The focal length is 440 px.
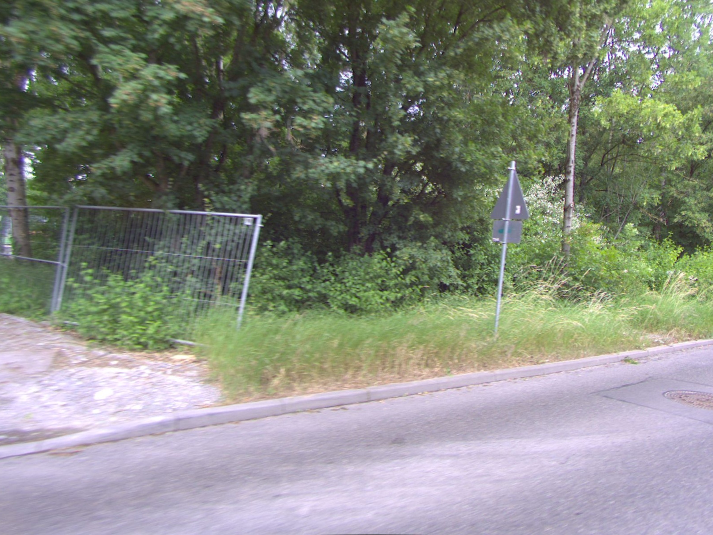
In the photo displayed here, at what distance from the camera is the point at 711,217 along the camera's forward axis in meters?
22.7

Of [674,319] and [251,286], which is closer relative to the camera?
[251,286]

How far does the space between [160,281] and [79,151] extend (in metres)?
2.37

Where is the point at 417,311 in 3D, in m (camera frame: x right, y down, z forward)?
(1.00, 0.69, 7.11)

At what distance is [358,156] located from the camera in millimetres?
6388

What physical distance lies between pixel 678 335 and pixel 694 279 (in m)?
4.98

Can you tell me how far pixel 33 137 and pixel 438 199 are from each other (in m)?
6.58

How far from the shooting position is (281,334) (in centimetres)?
537

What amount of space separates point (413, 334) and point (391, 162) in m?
3.58

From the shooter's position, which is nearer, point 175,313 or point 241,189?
point 175,313

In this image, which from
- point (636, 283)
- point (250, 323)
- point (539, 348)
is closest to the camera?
point (250, 323)

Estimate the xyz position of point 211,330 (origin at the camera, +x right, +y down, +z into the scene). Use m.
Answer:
(-1.84, 0.77, 5.69)

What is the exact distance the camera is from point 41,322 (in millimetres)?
6930

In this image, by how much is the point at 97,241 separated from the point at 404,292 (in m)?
8.00

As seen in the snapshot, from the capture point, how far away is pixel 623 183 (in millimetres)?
23696

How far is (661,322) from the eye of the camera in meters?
9.68

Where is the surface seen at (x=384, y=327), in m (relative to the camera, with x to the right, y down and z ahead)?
(0.38, 0.76, 5.86)

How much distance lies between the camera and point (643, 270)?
13.2 m

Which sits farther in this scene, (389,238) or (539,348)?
(389,238)

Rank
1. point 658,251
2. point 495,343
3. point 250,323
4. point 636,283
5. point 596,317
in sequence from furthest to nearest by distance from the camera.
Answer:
point 658,251, point 636,283, point 596,317, point 495,343, point 250,323

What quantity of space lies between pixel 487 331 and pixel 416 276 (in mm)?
2855

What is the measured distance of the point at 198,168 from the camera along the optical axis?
7226 millimetres

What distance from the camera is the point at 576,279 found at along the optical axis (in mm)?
10685
